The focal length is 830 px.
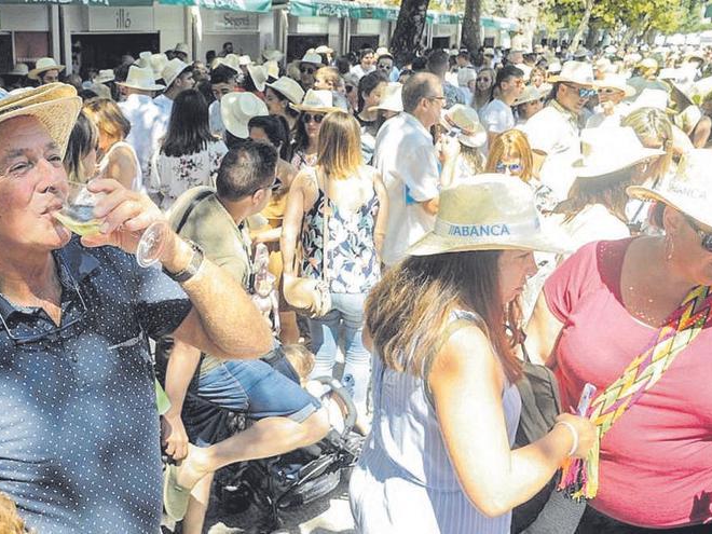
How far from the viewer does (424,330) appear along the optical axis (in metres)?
2.07

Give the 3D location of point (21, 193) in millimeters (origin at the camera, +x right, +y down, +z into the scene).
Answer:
(-698, -153, 1707)

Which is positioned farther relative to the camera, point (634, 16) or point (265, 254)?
point (634, 16)

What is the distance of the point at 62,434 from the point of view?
66.5 inches

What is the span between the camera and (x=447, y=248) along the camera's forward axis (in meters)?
2.13

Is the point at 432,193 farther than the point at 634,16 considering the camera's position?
No

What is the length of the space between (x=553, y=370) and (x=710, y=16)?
59.2 feet

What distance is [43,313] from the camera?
1.76 meters

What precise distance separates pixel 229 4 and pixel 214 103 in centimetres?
746

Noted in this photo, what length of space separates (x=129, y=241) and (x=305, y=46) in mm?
26077

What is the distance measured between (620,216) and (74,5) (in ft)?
49.8

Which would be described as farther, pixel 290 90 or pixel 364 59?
pixel 364 59

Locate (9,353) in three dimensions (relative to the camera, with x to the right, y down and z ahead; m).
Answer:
(-0.71, 0.18, 1.68)

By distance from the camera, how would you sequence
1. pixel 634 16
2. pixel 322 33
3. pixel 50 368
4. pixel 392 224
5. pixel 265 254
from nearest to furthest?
pixel 50 368 < pixel 265 254 < pixel 392 224 < pixel 322 33 < pixel 634 16

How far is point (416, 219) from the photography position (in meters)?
5.00

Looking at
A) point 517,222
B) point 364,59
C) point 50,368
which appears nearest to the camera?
point 50,368

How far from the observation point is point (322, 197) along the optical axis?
178 inches

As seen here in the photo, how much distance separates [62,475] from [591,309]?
5.28 feet

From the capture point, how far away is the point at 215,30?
69.0 ft

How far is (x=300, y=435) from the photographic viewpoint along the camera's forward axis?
11.5 ft

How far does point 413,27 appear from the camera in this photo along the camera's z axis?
15.9 m

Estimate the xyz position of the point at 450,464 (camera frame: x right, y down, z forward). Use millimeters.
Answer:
(241, 505, 2153)

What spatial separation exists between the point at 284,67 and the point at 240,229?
12.3m
